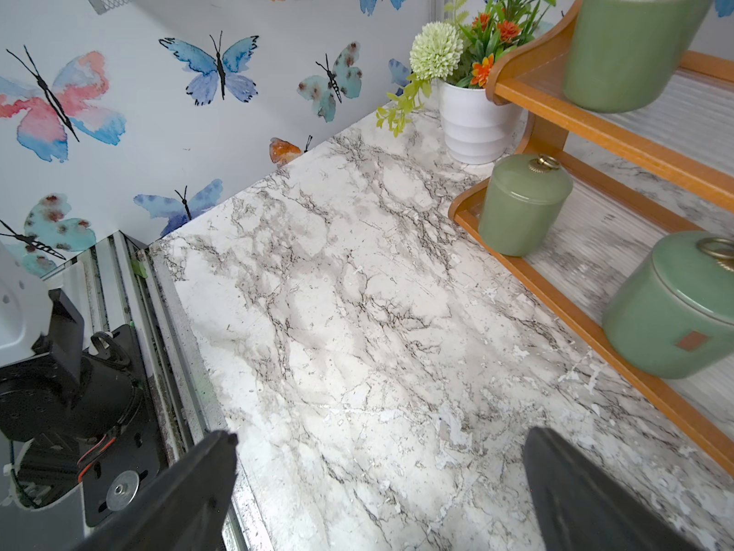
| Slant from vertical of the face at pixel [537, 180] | 76° |
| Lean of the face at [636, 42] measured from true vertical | 0° |
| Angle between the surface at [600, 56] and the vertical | 2° |
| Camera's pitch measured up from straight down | 37° |
